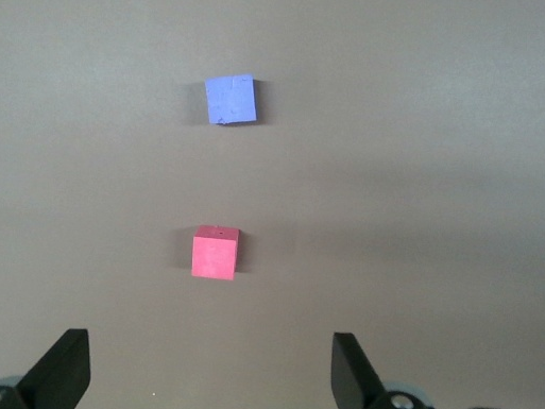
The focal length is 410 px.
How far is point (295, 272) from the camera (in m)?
0.635
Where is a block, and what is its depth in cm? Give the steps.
Pixel: (216, 243)
Endpoints: (211, 277), (217, 226)
Apparent size = sqrt((217 - 211)^2 + (277 - 226)^2) = 51 px
Actual size: about 7.6 cm
Depth = focal length * actual size / apparent size = 410 * 7.6 / 51 = 61.1 cm
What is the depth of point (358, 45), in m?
0.565
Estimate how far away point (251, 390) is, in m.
0.680
